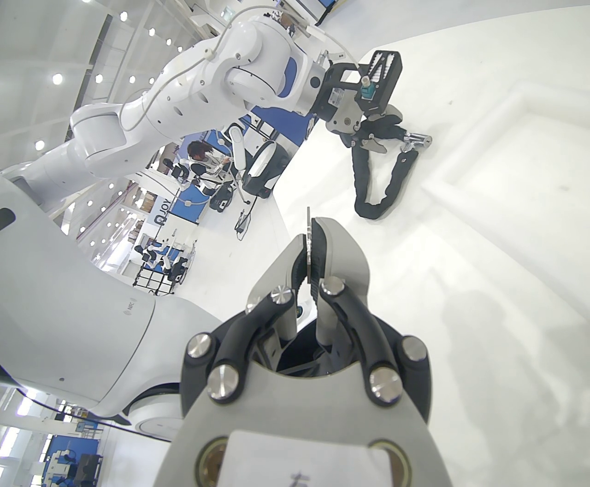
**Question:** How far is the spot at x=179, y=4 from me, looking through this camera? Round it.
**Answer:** From the lens, the spot at x=179, y=4 is about 416 centimetres away.

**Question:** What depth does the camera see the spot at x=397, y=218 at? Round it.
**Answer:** Looking through the camera, the spot at x=397, y=218 is about 34 centimetres away.

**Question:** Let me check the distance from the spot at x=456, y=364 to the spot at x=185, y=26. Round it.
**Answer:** distance from the spot at x=456, y=364 to the spot at x=185, y=26 is roughly 734 centimetres

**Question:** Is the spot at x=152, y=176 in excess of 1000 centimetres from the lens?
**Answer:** nope

